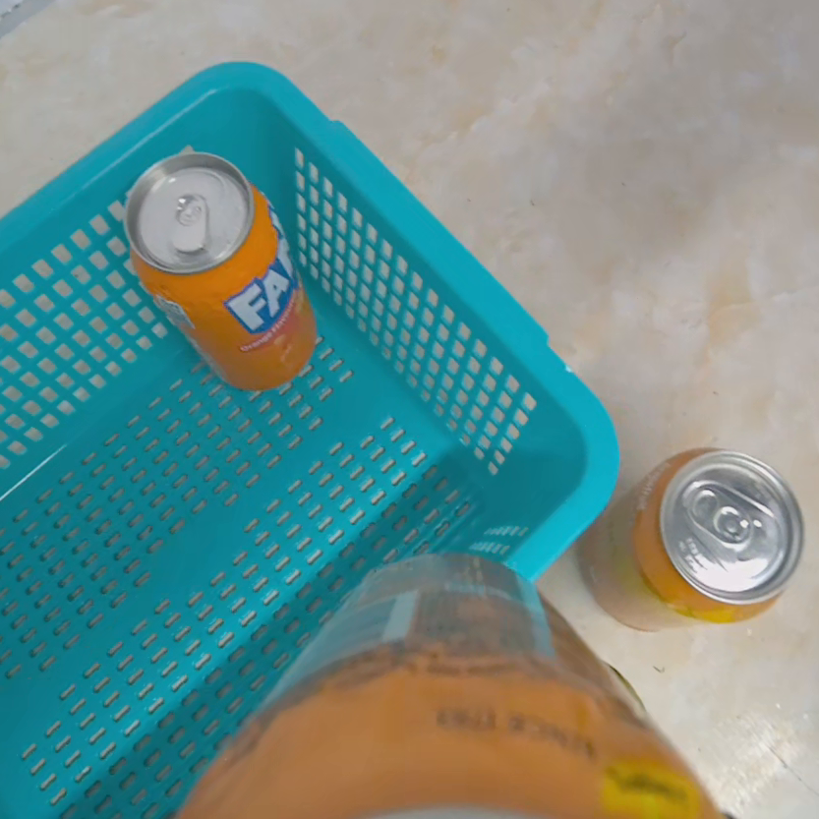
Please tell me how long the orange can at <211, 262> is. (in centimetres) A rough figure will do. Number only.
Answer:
11
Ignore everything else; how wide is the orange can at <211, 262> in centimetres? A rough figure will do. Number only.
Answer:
6
